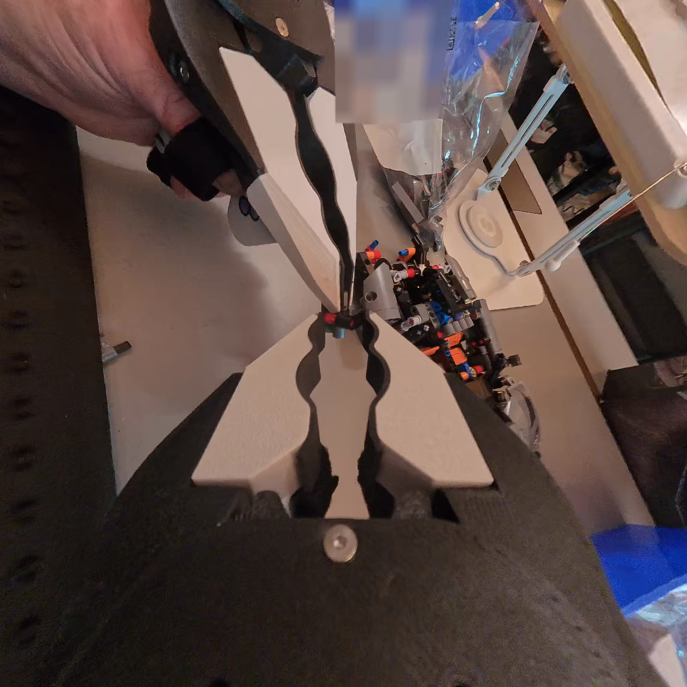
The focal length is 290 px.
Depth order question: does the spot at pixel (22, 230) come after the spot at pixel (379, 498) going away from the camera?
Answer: No.
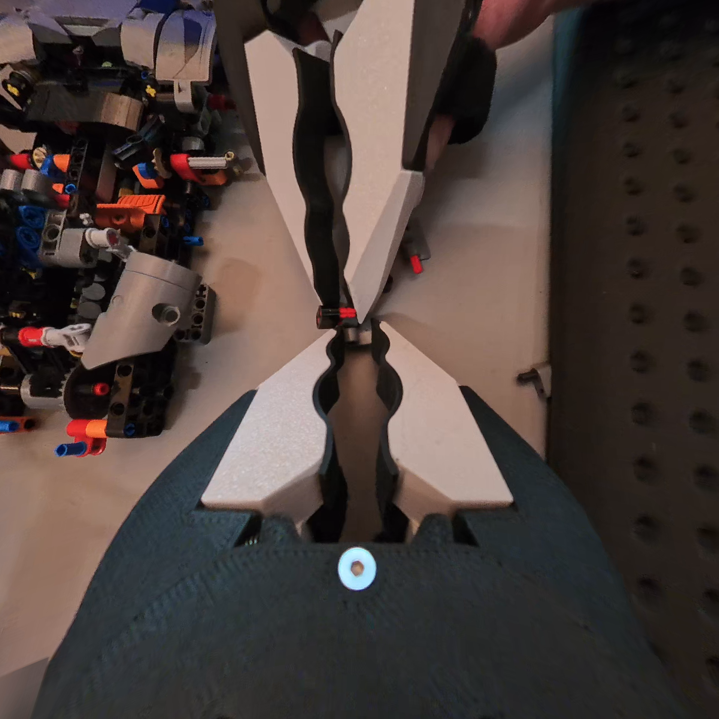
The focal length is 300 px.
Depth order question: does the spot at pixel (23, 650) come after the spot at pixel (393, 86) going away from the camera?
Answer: Yes.
